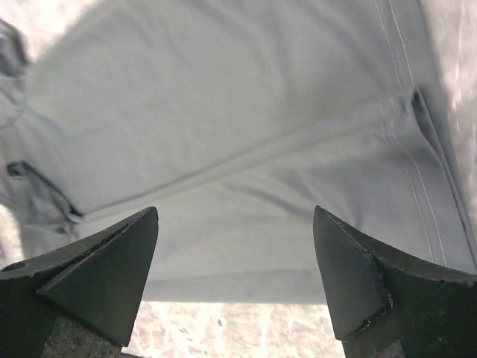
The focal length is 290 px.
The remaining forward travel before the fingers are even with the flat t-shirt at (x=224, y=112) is 10.8 centimetres.
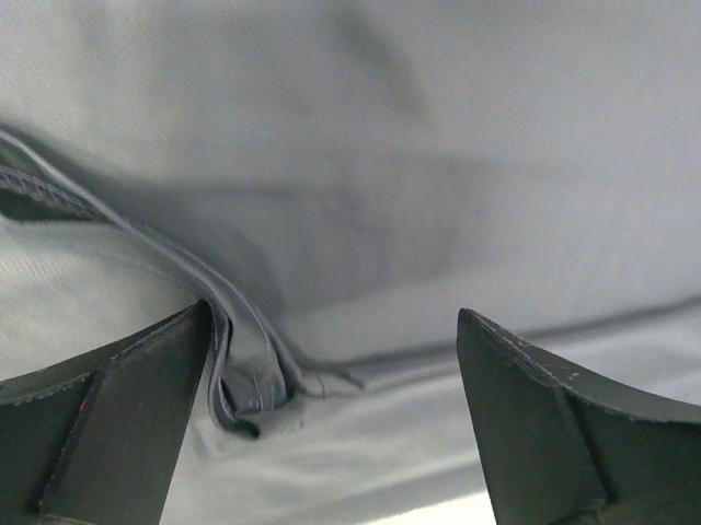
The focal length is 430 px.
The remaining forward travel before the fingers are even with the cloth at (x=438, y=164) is 4.5 centimetres.
